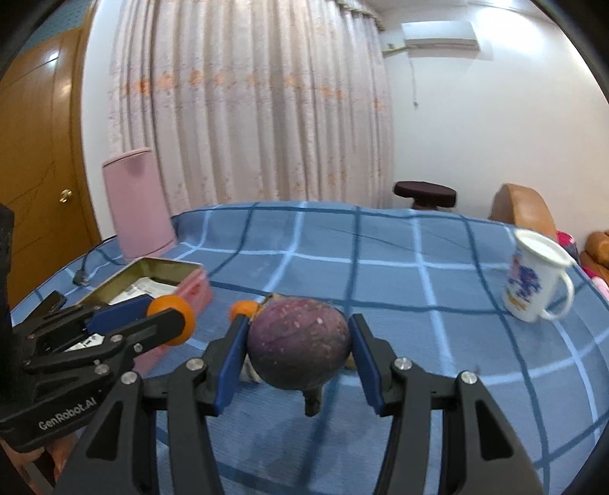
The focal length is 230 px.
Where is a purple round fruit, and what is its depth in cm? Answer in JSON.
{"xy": [299, 341], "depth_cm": 9.0}
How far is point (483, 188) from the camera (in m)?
1.710
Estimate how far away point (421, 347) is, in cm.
19.1
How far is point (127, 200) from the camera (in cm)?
35.5
